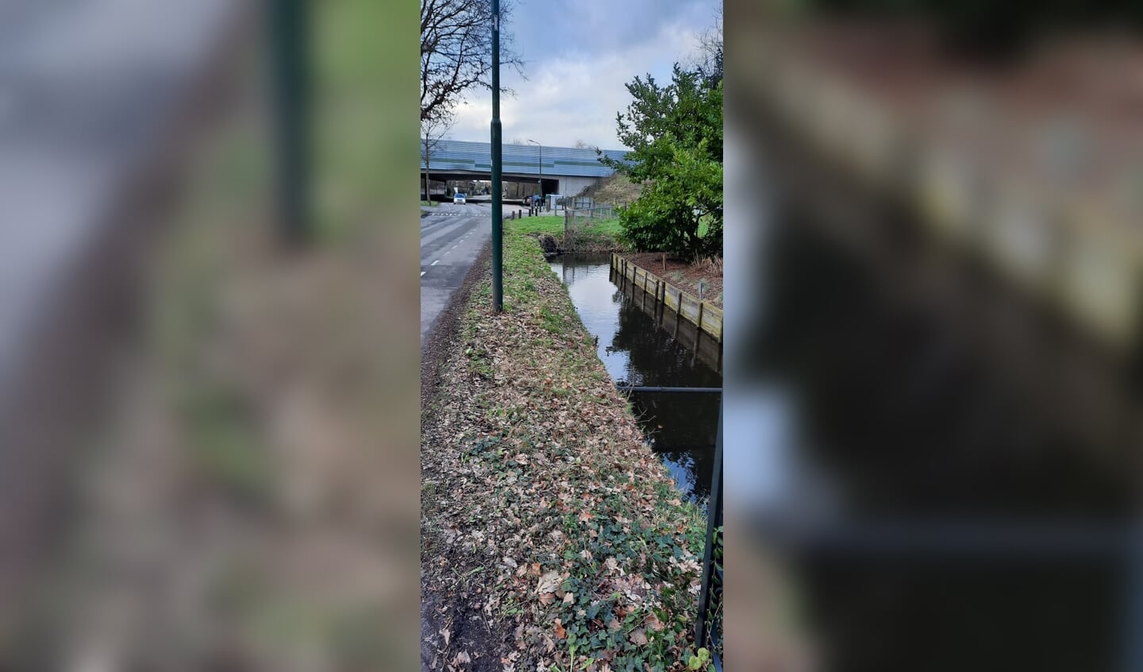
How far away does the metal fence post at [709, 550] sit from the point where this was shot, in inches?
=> Maybe 126.6 in.
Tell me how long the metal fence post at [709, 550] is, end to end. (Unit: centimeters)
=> It's 117.7 cm long.
